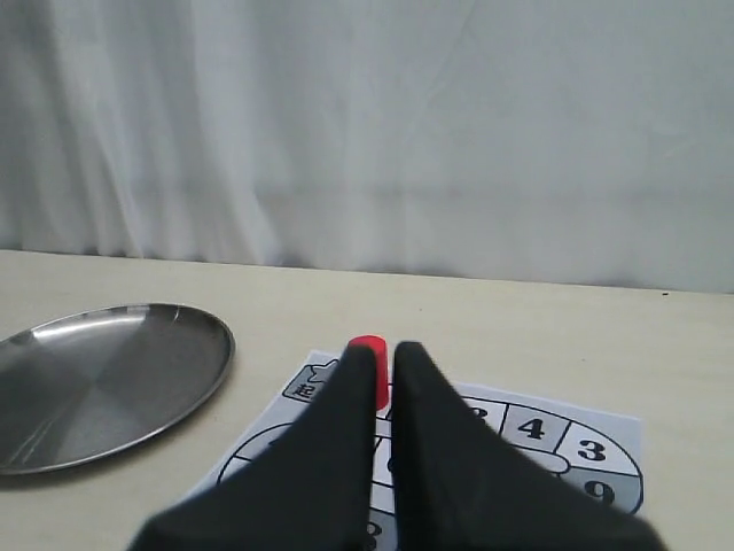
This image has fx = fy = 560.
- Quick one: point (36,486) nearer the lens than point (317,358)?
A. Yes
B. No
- A.
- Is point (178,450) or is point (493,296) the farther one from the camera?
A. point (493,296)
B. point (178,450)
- A.
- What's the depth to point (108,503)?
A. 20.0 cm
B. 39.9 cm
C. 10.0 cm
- B.
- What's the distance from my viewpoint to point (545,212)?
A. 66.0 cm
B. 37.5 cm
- A.
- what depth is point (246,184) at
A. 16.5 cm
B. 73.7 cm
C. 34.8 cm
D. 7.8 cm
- B.
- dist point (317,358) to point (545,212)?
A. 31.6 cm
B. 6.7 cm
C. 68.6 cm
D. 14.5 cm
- A.
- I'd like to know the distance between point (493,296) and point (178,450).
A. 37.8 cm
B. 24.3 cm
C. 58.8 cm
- A.
